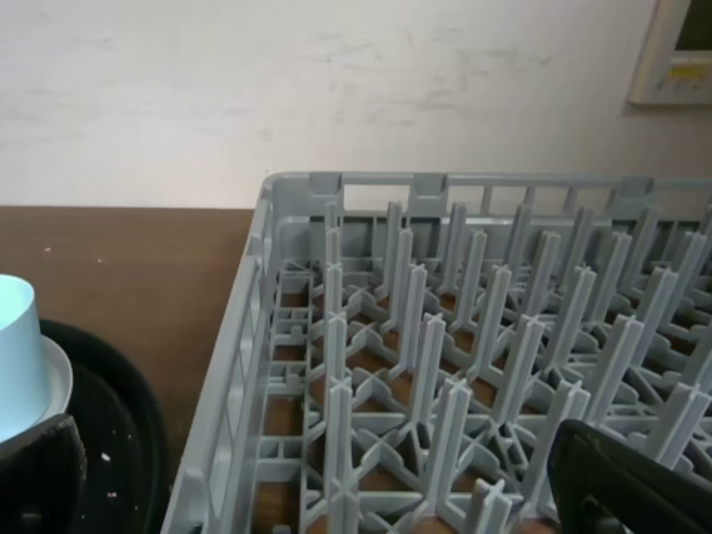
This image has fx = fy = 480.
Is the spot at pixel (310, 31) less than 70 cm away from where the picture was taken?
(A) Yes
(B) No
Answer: (A) Yes
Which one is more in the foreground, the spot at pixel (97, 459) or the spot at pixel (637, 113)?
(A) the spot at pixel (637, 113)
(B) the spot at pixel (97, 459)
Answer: (B) the spot at pixel (97, 459)
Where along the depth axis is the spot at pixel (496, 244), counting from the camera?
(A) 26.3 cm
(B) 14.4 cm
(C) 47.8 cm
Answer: (C) 47.8 cm
